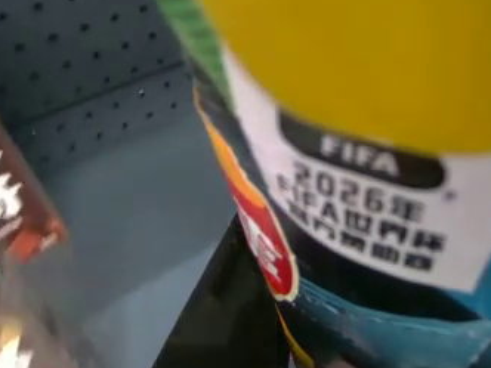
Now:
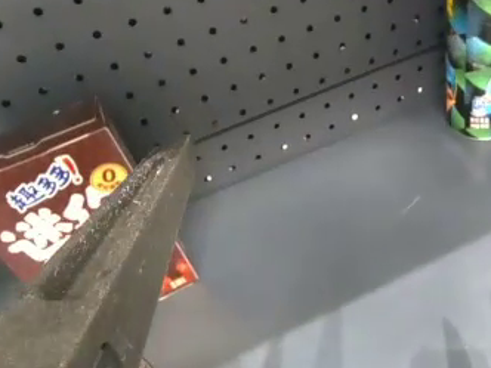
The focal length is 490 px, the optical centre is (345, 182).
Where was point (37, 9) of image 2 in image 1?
out of view
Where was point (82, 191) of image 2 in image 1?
out of view
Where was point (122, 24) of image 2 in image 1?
out of view
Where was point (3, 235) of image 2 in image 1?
out of view
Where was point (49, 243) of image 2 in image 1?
out of view
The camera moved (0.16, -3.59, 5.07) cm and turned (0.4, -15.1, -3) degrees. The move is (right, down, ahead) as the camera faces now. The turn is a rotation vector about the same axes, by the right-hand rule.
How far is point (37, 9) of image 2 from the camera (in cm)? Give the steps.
In image 1: out of view, so can't triangulate
Depth by eye ≈ 30.4 cm
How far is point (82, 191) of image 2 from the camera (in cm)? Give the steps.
In image 1: out of view, so can't triangulate
Depth by eye ≈ 28.0 cm
